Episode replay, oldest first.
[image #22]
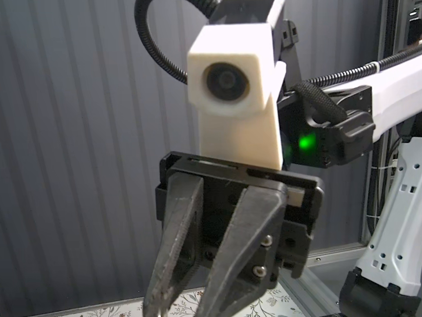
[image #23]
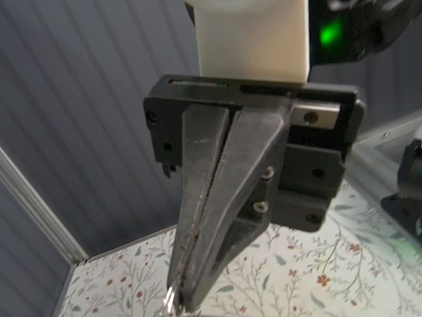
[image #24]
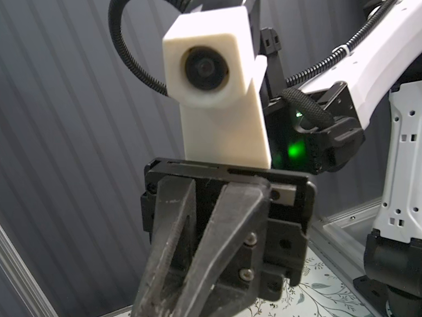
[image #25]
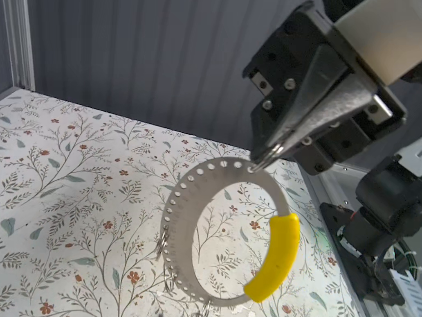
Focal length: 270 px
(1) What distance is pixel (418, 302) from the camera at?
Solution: 469 mm.
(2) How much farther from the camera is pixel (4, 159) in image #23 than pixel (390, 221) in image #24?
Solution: 189 mm.
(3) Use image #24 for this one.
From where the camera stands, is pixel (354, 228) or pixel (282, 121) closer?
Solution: Pixel (282, 121).
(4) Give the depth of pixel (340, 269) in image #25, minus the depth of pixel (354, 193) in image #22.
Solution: -308 mm.
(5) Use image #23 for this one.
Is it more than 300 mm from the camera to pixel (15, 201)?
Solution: Yes.
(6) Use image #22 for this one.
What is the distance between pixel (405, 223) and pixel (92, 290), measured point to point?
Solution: 646 mm.
